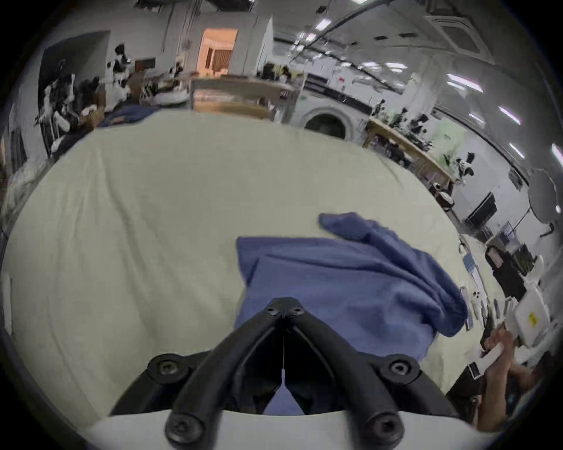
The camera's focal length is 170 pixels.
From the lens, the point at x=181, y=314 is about 0.16 m away.
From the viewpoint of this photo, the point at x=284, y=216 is 0.30 m away.
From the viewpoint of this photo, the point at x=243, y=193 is 0.31 m away.
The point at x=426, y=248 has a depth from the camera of 0.38 m.
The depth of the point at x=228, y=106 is 1.25 m.
